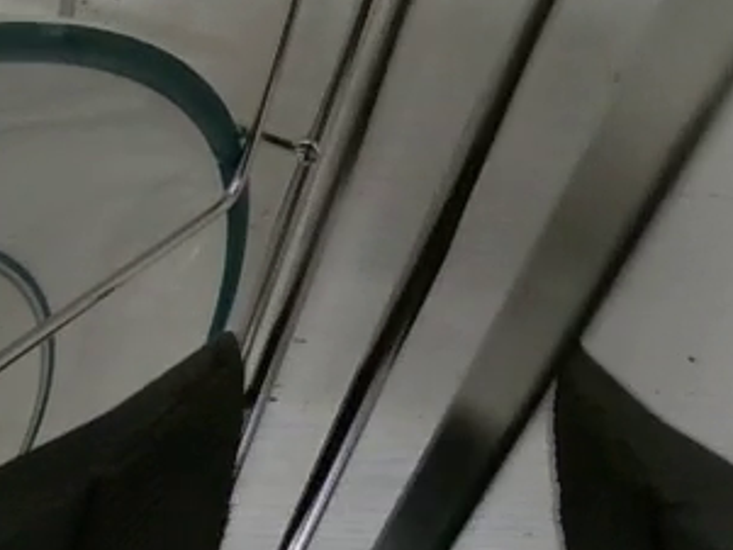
Question: the camera and the spot at pixel (x=536, y=122) less than 270 mm apart?
Answer: Yes.

Question: Quick one: depth of the spot at pixel (x=690, y=15)?
Answer: Depth: 159 mm.

Question: what is distance of the spot at pixel (x=451, y=419) to the camera
Answer: I'd estimate 227 mm.

Question: Estimate how far from the lens the spot at pixel (x=208, y=110) is.
Answer: Approximately 164 mm.

Question: Measured from the camera, is the spot at pixel (x=685, y=91) farther than the spot at pixel (x=639, y=490)?
Answer: Yes.

